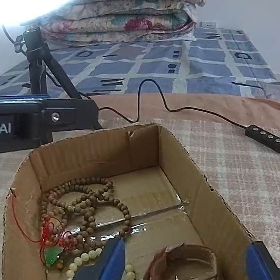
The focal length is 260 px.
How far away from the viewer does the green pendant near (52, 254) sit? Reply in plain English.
The distance between the lens and the green pendant near (52, 254) is 0.223 m.
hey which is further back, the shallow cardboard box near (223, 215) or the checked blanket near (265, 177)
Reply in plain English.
Of the shallow cardboard box near (223, 215) and the checked blanket near (265, 177), the one with the larger depth is the checked blanket.
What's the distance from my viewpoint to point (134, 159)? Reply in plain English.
The distance from the camera to point (134, 159) is 0.324 m.
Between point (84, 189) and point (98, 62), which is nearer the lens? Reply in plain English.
Checking point (98, 62) against point (84, 189), the one with less depth is point (84, 189).
